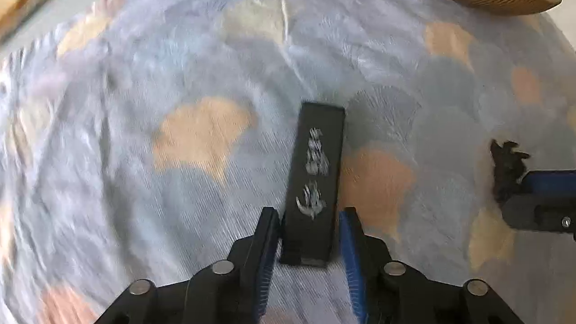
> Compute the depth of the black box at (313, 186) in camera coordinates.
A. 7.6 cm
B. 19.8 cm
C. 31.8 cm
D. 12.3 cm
D. 12.3 cm
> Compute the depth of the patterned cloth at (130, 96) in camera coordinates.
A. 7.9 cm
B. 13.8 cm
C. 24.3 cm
B. 13.8 cm
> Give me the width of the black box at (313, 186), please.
2.3 cm.
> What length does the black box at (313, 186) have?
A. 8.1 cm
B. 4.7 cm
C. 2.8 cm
A. 8.1 cm
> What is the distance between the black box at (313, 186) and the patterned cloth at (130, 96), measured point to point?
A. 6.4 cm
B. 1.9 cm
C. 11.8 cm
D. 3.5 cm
C. 11.8 cm
